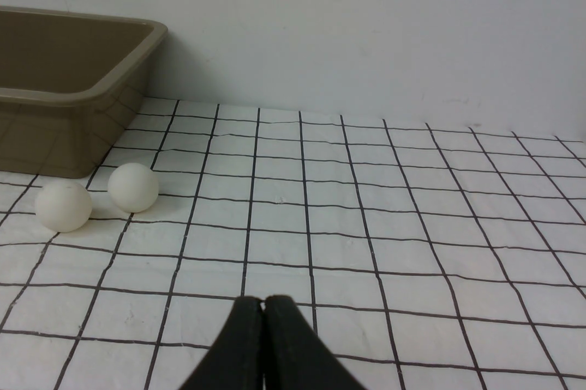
How wide is the ball at (63, 199), so I know how far to open the claw? Use mm. -> 39 millimetres
